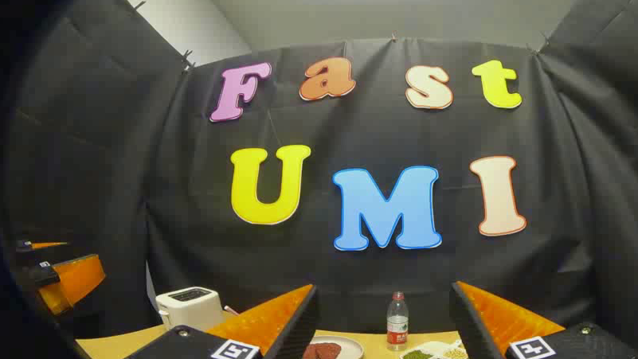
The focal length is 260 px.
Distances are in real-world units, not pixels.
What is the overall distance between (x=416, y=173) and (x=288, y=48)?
36.58 inches

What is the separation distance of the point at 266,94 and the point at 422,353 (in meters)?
1.187

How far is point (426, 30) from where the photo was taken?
203.4 centimetres

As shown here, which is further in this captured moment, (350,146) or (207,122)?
(207,122)

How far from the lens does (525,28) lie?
146.7 cm

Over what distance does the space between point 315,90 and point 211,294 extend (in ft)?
2.994

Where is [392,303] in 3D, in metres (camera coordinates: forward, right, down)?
(0.600, 0.181, 0.386)

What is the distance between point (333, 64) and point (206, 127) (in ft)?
2.081

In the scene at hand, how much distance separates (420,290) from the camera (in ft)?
2.181

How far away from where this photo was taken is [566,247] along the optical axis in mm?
479

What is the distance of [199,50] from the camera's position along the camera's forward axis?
6.673 feet

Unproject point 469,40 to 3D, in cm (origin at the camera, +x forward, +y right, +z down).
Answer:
(84.3, 62.8, -73.5)

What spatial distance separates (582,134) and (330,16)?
248.8 centimetres

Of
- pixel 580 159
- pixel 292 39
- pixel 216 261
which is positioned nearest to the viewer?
pixel 580 159

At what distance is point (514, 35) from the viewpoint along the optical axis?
1.629m

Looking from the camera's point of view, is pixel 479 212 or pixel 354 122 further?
pixel 354 122

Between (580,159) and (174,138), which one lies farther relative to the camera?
(174,138)

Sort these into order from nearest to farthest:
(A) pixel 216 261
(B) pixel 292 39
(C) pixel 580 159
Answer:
(C) pixel 580 159
(A) pixel 216 261
(B) pixel 292 39

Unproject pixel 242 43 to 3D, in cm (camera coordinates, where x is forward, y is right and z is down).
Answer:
(254.4, -101.5, -178.5)

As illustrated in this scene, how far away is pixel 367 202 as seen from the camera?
0.786 m

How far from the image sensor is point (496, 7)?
4.610 ft

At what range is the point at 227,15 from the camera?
2.101 meters

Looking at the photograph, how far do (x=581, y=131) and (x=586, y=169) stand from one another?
0.157 m
